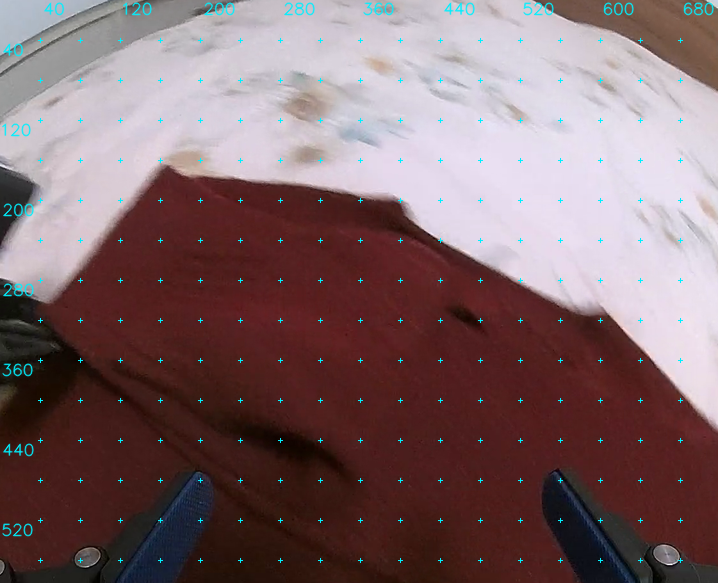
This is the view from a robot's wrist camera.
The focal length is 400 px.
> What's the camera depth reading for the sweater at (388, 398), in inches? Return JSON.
{"value_in": 8}
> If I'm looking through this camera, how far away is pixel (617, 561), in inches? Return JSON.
{"value_in": 2}
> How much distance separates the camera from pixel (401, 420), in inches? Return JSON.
{"value_in": 8}
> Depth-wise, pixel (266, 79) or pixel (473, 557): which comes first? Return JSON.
{"value": "pixel (473, 557)"}
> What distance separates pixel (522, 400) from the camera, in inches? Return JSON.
{"value_in": 8}
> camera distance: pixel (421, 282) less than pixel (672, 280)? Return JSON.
{"value": true}
